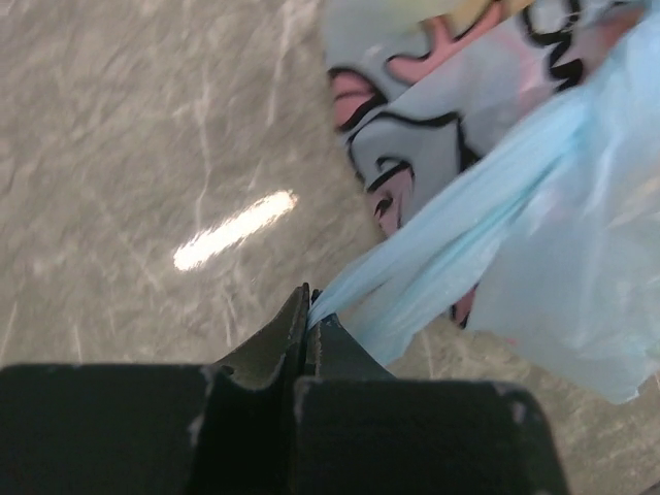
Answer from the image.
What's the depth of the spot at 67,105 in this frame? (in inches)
Roughly 10.2 in.
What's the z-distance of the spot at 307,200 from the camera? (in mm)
Roughly 271 mm.
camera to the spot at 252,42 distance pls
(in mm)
Roughly 265 mm.
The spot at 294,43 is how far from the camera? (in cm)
Roughly 26.7 cm.
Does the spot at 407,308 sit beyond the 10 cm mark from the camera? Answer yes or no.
Yes.
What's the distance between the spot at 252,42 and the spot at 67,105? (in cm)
Roughly 12.7 cm.
